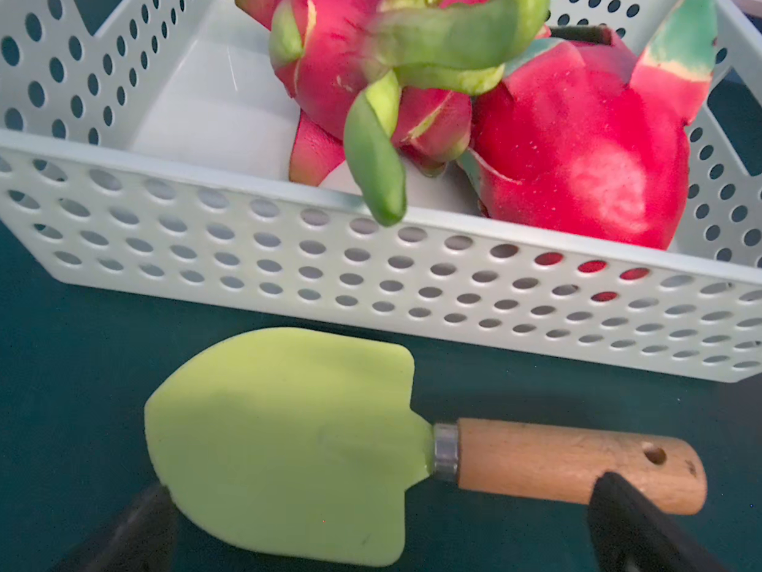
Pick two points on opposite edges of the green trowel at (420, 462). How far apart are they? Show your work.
Real size ~ 18.6 cm
Edge pixels: (145, 417), (698, 509)
Size in the image = sqrt((698 - 145)**2 + (509 - 417)**2) = 561 px
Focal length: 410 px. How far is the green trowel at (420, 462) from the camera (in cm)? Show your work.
Distance from the camera = focal length * real size / size in the image = 410 * 18.6 / 561 = 13.6 cm
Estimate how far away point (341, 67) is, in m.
0.153
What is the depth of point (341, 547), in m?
0.131
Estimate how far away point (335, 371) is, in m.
0.158
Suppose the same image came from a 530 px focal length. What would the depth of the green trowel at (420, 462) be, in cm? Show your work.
Distance from the camera = focal length * real size / size in the image = 530 * 18.6 / 561 = 17.6 cm
